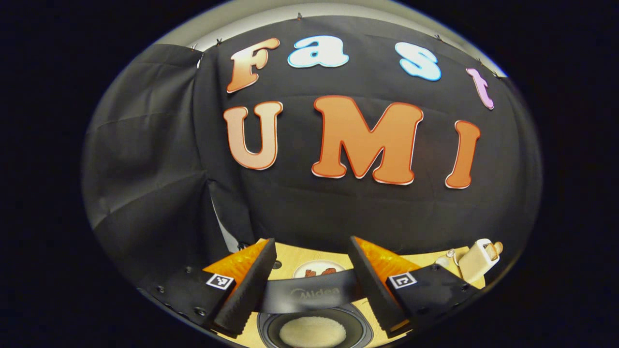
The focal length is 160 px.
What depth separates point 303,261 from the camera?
550 mm

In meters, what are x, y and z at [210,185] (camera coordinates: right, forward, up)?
(-0.585, 0.767, -0.061)

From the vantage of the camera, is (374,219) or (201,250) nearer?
(374,219)

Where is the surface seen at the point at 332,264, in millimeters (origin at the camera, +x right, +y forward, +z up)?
(85, 513, -393)

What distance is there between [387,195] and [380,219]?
4.68 inches

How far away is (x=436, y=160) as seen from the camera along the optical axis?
16.16 inches

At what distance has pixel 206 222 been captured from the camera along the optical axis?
0.746 meters

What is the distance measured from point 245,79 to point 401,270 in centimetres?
75.7

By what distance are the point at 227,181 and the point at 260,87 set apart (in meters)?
0.585

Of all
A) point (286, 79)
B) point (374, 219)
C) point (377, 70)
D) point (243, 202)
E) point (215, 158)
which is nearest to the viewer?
point (377, 70)

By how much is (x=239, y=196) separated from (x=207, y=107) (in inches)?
23.72

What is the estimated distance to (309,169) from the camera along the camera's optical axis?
549mm

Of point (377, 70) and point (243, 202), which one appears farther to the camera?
point (243, 202)

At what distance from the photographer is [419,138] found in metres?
0.406

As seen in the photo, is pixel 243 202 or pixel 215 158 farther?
pixel 243 202

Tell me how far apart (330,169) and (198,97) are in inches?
32.23

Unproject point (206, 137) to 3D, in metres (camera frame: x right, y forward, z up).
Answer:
(-0.552, 0.659, 0.232)

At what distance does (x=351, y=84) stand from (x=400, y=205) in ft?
1.685

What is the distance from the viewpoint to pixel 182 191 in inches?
22.67

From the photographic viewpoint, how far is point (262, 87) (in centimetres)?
48.5

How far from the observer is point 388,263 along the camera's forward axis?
0.286 feet

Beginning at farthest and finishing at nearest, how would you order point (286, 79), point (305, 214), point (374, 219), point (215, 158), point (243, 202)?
point (243, 202) → point (215, 158) → point (305, 214) → point (374, 219) → point (286, 79)

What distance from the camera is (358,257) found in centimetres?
11.2
